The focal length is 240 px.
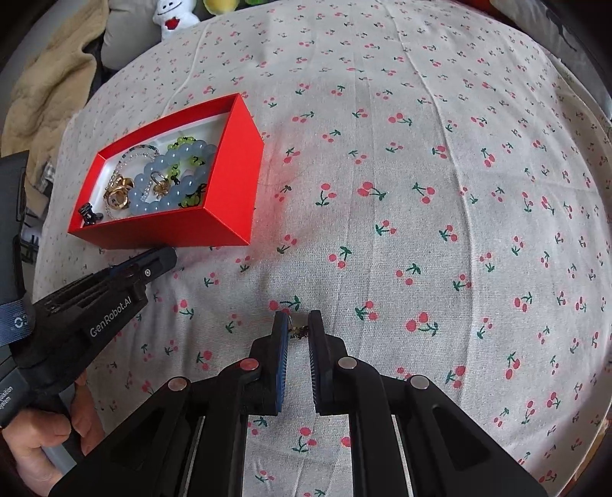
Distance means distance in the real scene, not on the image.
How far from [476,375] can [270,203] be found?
174mm

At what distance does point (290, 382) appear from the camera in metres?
0.12

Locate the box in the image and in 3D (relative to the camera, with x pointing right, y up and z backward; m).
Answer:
(229,184), at (-0.040, 0.042, -0.126)

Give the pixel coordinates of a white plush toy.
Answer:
(172,17)

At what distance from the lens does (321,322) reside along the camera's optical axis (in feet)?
0.35

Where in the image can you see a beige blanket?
[49,84]

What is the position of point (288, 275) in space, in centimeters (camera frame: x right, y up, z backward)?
(-0.6, -1.0, -13.6)

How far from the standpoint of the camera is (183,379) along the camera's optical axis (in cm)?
6.6

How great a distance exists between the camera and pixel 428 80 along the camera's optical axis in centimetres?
15.6

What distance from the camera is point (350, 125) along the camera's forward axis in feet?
0.52

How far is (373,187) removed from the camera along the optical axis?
5.55 inches

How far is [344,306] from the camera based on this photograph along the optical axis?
125mm

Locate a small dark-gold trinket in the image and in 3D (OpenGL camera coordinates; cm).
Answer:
(299, 332), at (0.0, -4.2, -12.7)

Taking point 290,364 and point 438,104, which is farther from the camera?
point 438,104

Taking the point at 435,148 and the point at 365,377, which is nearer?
the point at 365,377

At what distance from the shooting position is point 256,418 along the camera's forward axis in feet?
0.38

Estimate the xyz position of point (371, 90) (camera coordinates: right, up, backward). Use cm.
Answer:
(6.3, 14.6, -16.0)

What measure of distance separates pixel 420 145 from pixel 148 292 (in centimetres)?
24.0

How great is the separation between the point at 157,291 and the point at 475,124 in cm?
29.7

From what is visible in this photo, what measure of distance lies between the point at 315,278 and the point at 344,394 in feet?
0.24

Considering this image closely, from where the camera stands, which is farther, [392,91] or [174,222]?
[392,91]
